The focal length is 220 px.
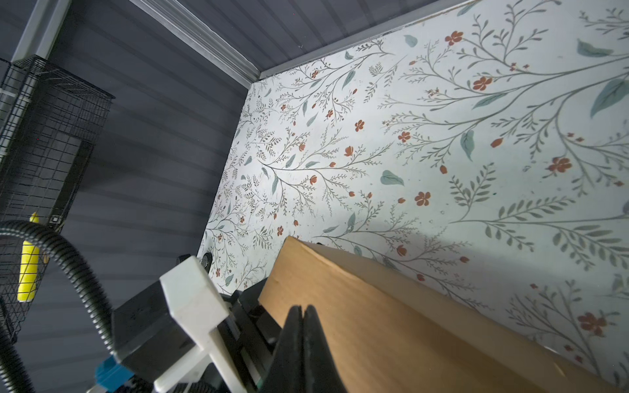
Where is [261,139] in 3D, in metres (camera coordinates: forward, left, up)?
(0.514, 0.096, 0.113)

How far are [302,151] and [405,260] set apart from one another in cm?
24.5

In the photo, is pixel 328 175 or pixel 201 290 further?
pixel 328 175

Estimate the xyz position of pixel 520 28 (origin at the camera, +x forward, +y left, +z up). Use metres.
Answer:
(0.230, -0.227, 0.158)

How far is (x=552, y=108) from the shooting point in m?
0.199

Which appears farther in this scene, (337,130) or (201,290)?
(337,130)

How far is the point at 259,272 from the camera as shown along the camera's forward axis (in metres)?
0.406

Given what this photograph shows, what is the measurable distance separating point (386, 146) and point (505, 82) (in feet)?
0.424

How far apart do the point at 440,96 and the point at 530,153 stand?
10.8cm

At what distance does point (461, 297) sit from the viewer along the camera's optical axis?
20.7 centimetres

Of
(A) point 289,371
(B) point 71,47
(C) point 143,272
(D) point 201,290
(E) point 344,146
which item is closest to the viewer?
(A) point 289,371

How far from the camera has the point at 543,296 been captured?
0.573 ft

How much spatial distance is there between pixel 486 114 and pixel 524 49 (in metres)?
0.067

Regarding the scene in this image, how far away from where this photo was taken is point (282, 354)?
0.067m

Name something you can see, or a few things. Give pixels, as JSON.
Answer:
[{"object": "cardboard", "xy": [391, 323]}]

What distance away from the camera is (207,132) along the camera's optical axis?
1.971 feet

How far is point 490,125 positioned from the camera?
22.6 cm

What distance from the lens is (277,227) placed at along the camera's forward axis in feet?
1.328
